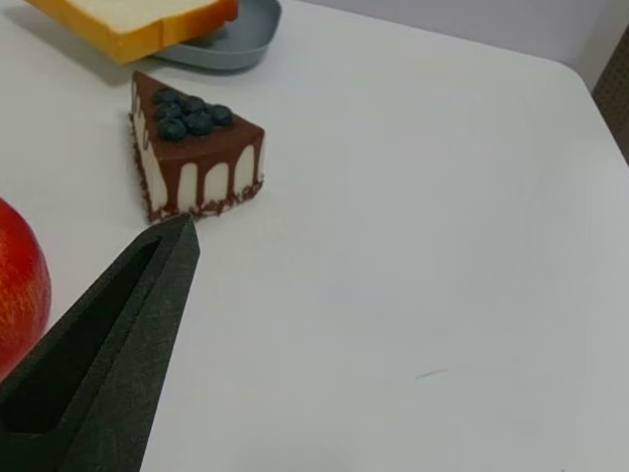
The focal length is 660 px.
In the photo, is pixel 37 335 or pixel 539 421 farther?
pixel 539 421

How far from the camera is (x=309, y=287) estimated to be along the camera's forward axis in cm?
35.9

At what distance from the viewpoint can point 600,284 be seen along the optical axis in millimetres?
406

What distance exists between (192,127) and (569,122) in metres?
0.353

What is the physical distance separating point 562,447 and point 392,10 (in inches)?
17.87

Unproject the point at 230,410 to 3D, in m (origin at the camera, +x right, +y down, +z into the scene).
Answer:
(-0.037, 0.078, 0.296)

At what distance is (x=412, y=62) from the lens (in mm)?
580

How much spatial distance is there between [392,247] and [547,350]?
0.109 meters

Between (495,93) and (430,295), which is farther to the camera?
(495,93)

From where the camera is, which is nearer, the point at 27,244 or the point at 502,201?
the point at 27,244

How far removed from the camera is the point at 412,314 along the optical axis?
35.8 cm

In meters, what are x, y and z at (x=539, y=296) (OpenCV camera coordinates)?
(0.138, 0.037, 0.388)

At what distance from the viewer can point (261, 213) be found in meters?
0.395

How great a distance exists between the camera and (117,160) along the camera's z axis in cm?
40.6

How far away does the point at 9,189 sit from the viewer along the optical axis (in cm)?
37.3

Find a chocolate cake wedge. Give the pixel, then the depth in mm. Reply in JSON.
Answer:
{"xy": [193, 148], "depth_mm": 355}

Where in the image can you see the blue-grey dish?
(242, 39)

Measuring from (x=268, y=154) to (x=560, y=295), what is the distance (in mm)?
208

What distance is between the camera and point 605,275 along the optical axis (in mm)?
414
